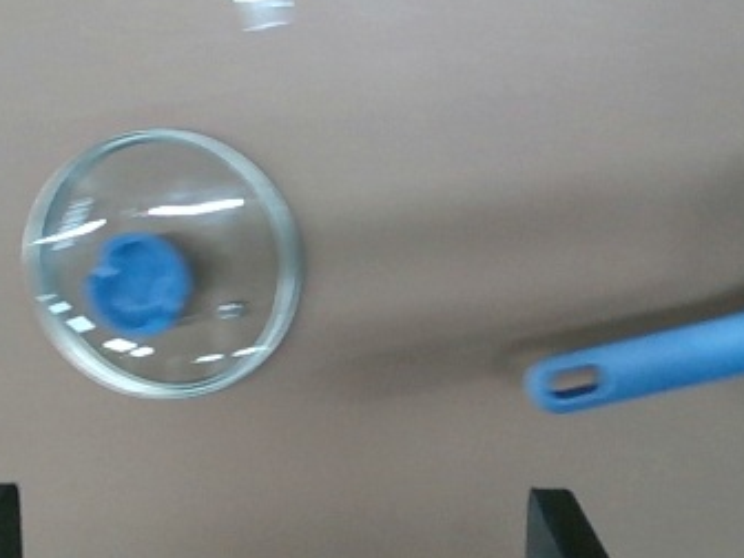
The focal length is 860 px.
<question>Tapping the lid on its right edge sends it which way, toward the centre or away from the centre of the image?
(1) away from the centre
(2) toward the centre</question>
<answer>(1)</answer>
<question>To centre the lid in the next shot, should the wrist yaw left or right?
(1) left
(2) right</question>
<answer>(1)</answer>
